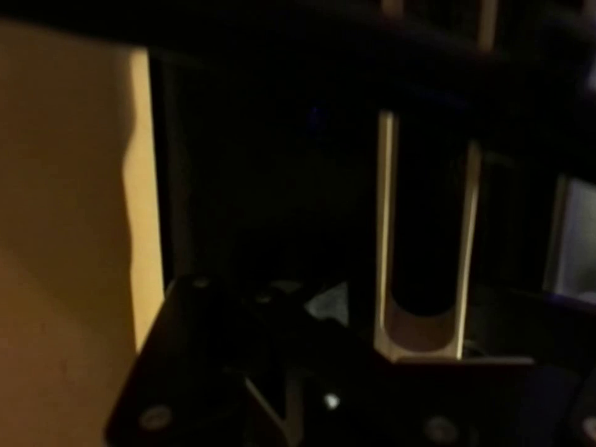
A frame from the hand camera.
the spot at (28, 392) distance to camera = 167 mm.
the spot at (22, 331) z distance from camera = 161 mm.
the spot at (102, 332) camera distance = 163 mm.
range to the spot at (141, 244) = 157 mm.
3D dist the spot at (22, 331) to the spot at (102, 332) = 25 mm.
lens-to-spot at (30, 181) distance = 148 mm.
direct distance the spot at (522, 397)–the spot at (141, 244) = 122 mm.
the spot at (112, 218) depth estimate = 153 mm.
